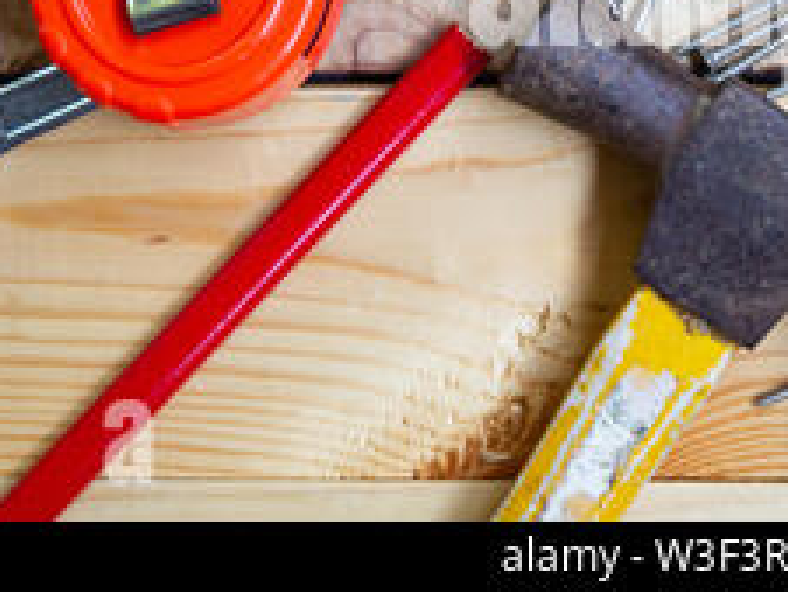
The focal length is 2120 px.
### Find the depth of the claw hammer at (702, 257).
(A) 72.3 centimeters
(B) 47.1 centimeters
B

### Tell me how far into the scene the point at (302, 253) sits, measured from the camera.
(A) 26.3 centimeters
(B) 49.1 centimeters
B

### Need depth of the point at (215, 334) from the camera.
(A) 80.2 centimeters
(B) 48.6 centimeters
B

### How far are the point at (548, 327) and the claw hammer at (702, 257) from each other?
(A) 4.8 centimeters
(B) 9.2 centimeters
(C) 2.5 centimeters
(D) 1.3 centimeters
A

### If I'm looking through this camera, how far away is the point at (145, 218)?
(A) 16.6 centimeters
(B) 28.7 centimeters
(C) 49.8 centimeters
C

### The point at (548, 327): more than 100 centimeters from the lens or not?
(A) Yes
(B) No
B

